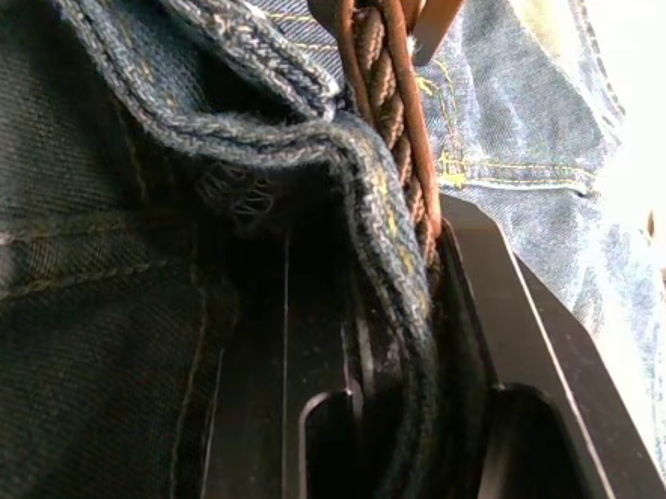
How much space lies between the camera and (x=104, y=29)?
0.061 meters

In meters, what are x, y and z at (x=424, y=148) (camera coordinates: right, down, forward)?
(0.011, -0.012, 0.070)

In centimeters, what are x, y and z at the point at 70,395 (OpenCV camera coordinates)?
(-3.3, 1.8, 7.5)

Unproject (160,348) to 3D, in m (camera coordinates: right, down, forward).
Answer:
(-0.025, 0.014, 0.085)

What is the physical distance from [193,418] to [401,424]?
3.5 centimetres

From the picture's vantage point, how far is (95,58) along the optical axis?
0.063 m

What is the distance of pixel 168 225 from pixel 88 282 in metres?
0.015

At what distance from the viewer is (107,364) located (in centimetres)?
8.0

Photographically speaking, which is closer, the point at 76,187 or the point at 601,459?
the point at 601,459

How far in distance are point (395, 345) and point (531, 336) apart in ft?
0.046

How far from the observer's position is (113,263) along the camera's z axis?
0.083 metres

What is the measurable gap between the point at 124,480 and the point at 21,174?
1.66 inches

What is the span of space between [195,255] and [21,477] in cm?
3.7

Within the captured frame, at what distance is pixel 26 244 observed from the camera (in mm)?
73

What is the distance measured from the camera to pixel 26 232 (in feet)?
0.239

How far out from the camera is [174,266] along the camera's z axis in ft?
0.294

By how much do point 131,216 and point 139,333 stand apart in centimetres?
1.7

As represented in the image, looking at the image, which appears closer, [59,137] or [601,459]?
[601,459]

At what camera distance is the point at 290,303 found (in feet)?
0.218

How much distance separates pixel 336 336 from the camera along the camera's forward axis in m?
0.062
